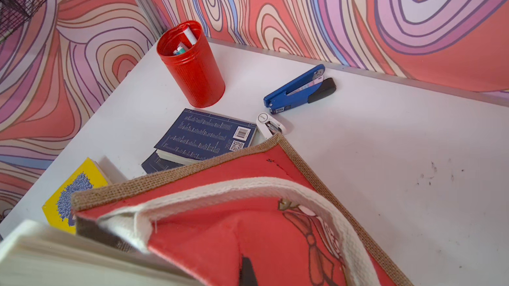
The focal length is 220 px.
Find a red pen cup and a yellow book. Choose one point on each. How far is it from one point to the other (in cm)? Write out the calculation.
Red pen cup: pixel (193, 67), depth ≈ 46.7 cm
Yellow book: pixel (86, 178), depth ≈ 50.1 cm
Gap in the image plane ≈ 33.8 cm
Depth gap = 50.1 - 46.7 = 3.4 cm
Total distance = √(gap in the image plane² + depth gap²) = √(33.8² + 3.4²) = 34.0 cm
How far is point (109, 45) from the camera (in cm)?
69.9
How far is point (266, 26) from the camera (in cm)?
58.5
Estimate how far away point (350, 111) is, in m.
0.460
